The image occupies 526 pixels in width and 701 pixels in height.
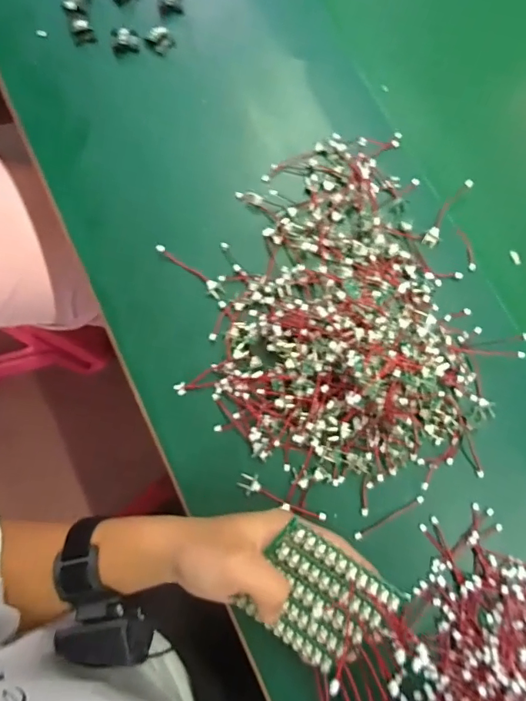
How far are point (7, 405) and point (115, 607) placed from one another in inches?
35.85

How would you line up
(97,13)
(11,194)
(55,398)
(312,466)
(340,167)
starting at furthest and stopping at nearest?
1. (55,398)
2. (11,194)
3. (97,13)
4. (340,167)
5. (312,466)

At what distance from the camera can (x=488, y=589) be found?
34.6cm

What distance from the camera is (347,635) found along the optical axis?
299 mm

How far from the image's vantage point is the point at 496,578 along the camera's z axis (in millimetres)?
345

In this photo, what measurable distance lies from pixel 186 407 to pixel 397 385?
16.2cm

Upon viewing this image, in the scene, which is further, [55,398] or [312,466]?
[55,398]

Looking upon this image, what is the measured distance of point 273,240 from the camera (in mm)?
403

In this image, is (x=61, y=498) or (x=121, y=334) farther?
(x=61, y=498)

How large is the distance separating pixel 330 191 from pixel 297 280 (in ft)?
0.276

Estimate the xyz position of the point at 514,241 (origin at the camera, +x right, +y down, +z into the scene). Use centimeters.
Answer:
(48.3, -20.9, 92.5)

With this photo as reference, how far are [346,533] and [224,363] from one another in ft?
0.518

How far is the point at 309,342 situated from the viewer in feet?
1.161

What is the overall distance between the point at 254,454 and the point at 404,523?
4.85 inches

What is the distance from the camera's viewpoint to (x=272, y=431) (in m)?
0.367

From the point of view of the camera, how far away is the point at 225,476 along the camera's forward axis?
371 millimetres

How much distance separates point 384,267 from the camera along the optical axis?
39.1cm

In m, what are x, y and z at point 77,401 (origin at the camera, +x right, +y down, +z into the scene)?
(-0.421, 0.116, 1.091)

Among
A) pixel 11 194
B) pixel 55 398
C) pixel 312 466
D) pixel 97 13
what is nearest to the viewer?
pixel 312 466

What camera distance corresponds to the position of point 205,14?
928 millimetres

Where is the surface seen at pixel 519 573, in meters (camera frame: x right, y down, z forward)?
(0.186, 0.162, 0.349)

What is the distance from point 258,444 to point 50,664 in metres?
0.209

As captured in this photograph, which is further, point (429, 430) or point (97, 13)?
point (97, 13)
